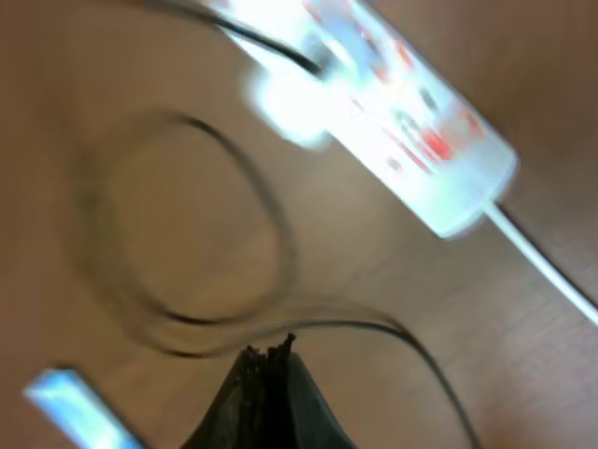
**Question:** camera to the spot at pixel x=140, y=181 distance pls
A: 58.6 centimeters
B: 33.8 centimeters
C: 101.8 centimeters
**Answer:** B: 33.8 centimeters

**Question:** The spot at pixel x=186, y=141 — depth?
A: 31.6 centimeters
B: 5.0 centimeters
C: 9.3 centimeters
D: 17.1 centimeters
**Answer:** A: 31.6 centimeters

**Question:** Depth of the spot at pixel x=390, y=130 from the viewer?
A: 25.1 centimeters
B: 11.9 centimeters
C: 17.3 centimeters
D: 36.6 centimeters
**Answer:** A: 25.1 centimeters

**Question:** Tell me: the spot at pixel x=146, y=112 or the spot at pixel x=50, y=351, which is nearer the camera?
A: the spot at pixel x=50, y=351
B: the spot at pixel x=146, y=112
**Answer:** B: the spot at pixel x=146, y=112

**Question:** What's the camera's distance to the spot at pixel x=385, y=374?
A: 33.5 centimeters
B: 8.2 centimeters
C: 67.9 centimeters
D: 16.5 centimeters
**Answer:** A: 33.5 centimeters

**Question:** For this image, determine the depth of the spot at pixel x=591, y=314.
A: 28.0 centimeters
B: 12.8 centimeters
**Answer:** A: 28.0 centimeters

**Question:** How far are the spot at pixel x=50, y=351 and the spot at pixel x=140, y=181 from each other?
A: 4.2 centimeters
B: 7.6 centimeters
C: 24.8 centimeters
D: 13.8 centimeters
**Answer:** C: 24.8 centimeters

